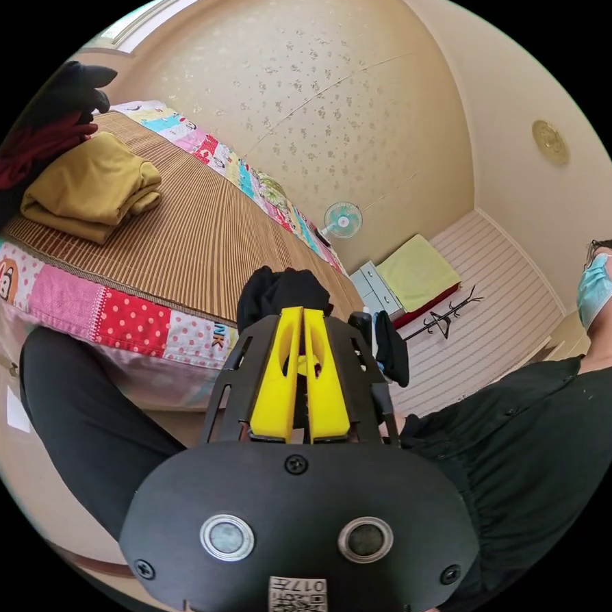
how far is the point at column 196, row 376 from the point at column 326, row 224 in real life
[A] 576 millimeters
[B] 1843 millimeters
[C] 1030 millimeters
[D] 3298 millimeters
[B] 1843 millimeters
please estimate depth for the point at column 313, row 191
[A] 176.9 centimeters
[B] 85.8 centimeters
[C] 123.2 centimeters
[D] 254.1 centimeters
[A] 176.9 centimeters
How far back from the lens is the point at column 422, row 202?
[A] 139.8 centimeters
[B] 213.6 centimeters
[B] 213.6 centimeters
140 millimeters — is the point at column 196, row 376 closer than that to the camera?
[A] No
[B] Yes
[A] No
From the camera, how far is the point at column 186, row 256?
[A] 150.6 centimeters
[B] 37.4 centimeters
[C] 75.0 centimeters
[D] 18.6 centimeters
[B] 37.4 centimeters
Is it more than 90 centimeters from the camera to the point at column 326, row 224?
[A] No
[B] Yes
[B] Yes
